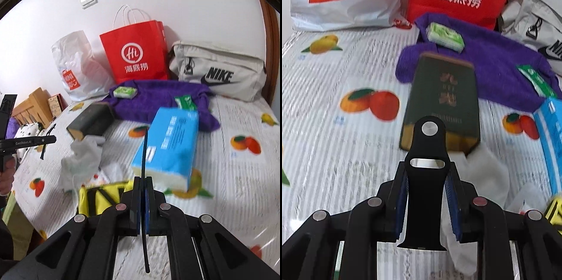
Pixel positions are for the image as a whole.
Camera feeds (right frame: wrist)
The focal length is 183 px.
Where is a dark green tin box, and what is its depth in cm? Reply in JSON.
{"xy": [444, 99], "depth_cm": 19.0}
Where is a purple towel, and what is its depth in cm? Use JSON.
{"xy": [489, 63], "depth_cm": 35.6}
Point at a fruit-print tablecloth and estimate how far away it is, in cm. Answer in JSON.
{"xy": [310, 122], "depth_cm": 20.7}
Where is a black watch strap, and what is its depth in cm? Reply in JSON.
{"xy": [426, 199], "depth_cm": 10.6}
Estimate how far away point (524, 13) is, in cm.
35.8
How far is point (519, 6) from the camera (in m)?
0.360
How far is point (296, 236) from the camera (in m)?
0.049
